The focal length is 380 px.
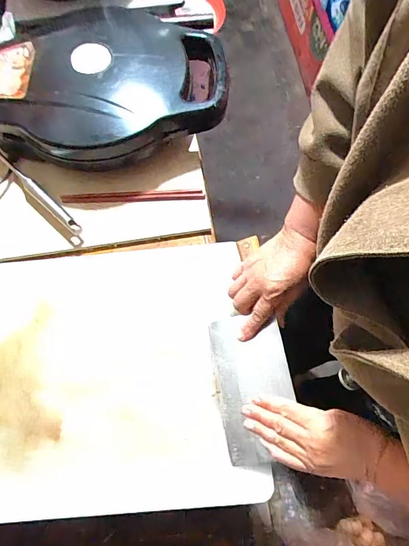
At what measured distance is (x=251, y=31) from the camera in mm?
1671

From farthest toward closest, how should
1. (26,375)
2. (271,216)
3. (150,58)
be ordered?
(271,216) > (150,58) > (26,375)

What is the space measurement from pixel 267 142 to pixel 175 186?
1073mm

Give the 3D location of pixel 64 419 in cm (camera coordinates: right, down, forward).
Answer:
(-18.9, 19.8, 51.0)

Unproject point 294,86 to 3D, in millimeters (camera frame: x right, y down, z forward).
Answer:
(388, -810, 1635)

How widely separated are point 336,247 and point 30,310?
49.3 centimetres

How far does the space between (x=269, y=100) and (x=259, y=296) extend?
1416 millimetres

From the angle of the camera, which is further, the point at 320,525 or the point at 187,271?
the point at 320,525

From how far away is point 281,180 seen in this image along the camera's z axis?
59.07 inches

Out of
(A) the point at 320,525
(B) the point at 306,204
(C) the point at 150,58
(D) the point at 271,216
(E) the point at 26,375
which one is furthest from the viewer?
(D) the point at 271,216

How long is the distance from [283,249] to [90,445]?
36.1 centimetres

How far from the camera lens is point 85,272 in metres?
0.59

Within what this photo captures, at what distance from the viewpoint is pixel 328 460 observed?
1.358 feet

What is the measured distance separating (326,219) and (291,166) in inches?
51.73

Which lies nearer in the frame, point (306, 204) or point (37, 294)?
point (306, 204)

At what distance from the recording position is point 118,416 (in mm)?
519

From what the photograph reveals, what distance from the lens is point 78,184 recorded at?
2.092ft

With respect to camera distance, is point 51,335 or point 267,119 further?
point 267,119

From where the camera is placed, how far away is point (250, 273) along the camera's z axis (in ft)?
1.64

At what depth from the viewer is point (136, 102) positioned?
567 millimetres

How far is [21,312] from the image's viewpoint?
22.34 inches

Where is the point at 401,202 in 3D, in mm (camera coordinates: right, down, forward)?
(109, -39, 207)

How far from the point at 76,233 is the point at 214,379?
0.31 metres
